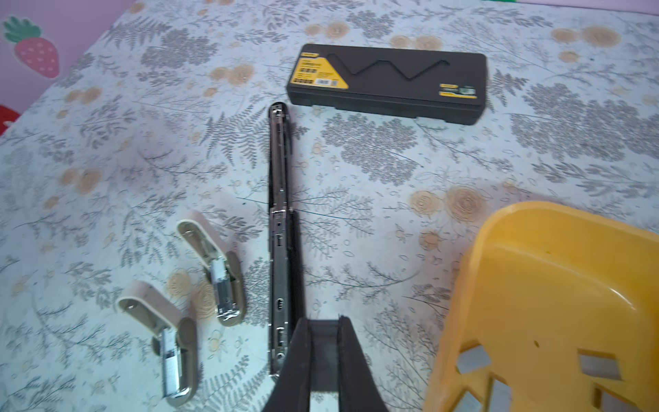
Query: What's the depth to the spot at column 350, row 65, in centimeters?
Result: 31.1
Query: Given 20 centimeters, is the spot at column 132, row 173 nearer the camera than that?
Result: No.
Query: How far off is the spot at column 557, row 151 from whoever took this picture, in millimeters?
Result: 253
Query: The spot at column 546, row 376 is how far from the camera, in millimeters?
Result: 179
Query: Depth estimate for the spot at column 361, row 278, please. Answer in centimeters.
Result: 23.0
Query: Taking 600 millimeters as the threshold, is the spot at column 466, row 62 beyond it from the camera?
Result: No.
